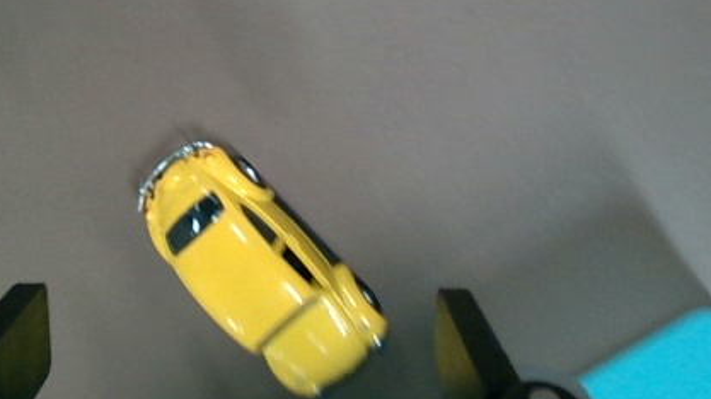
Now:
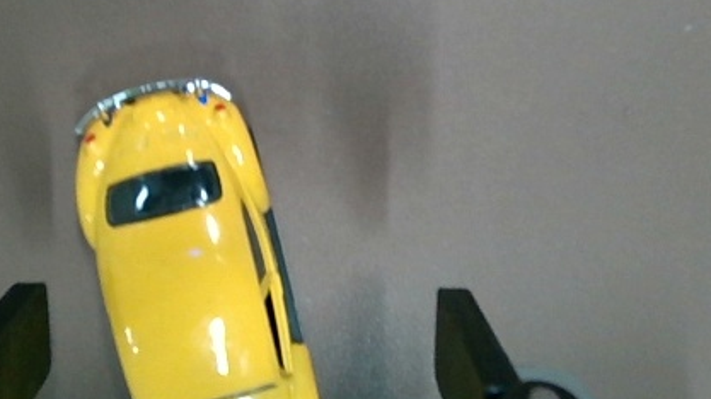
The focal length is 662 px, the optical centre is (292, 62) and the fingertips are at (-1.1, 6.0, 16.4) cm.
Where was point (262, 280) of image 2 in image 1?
[273, 242]
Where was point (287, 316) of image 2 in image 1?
[321, 251]
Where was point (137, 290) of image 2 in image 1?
[209, 285]
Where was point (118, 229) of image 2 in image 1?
[180, 256]
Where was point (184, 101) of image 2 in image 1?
[186, 161]
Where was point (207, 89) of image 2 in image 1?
[196, 147]
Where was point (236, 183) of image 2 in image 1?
[233, 196]
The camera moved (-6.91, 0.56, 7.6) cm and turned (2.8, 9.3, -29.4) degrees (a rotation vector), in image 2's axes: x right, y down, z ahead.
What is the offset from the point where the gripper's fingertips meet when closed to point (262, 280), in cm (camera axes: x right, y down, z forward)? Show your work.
Match in image 1: (273, 242)
Lens distortion: small
Corrected for the turn = (273, 242) rotated by (-2.8, -9.3, 29.4) degrees = (69, 220)
Disparity in x = 69 - 262 = -193 px
Pixels from centre = 69 - 292 = -223 px
Depth = (focal length * move right - pixels from centre * move ahead) / disparity = (662 * (-6.91) - (-223) * 7.6) / (-193) = (-4574.42 - (-1694.8)) / (-193) = -2879.62 / (-193) = 14.9 cm
Right of the camera = (x - centre x) * depth / focal length = (262 - 292) * 14.9 / 662 = -0.7 cm
Down from the camera = (y - centre y) * depth / focal length = (280 - 62) * 14.9 / 662 = 4.9 cm
Offset = (right, down, depth) - fingertips = (-0.7, 4.9, 14.9) - (-1.1, 6.0, 16.4) = (0.4, -1.1, -1.5) cm
If I closed now, would that point be between the fingertips? maybe
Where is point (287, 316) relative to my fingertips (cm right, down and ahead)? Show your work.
Match in image 1: (321, 251)
Lens distortion: small
Corrected for the turn = (321, 251) rotated by (-2.8, -9.3, 29.4) degrees = (109, 251)
Disparity in x = 109 - 287 = -178 px
Pixels from centre = 109 - 292 = -183 px
Depth = (focal length * move right - pixels from centre * move ahead) / disparity = (662 * (-6.91) - (-183) * 7.6) / (-178) = (-4574.42 - (-1390.8)) / (-178) = -3183.62 / (-178) = 17.9 cm
Right of the camera = (x - centre x) * depth / focal length = (287 - 292) * 17.9 / 662 = -0.1 cm
Down from the camera = (y - centre y) * depth / focal length = (316 - 62) * 17.9 / 662 = 6.9 cm
Offset = (right, down, depth) - fingertips = (-0.1, 6.9, 17.9) - (-1.1, 6.0, 16.4) = (1.0, 0.9, 1.5) cm
If I closed now, would that point be between the fingertips? maybe
